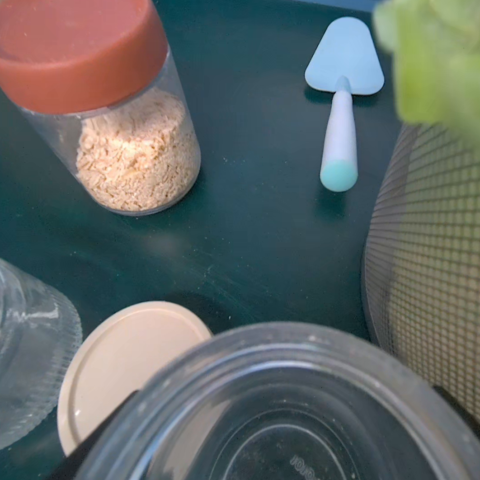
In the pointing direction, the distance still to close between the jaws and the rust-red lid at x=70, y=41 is 9.2 centimeters.
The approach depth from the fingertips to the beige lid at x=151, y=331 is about 6.6 centimeters.
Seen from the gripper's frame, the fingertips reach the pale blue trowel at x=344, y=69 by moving 6.4 centimeters right, 9.0 centimeters up and 27.4 centimeters forward.
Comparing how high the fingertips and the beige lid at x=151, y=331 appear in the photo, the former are lower.
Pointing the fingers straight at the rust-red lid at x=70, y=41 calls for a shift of 9.3 centimeters left and 9.9 centimeters up.
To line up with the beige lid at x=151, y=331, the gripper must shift left.
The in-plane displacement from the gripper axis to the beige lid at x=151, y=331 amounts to 7.1 centimeters left and 3.1 centimeters down.
